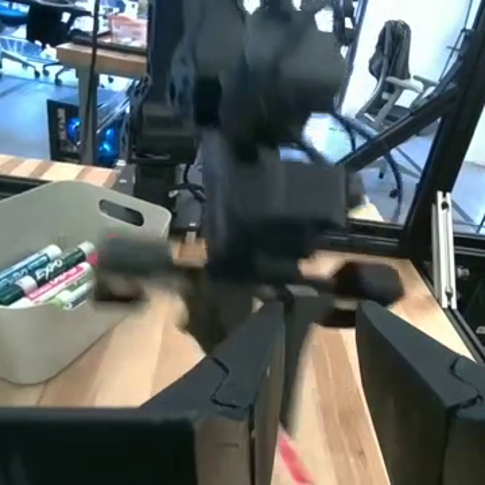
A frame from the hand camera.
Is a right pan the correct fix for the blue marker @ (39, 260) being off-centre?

No.

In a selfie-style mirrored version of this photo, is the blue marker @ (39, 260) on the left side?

No.

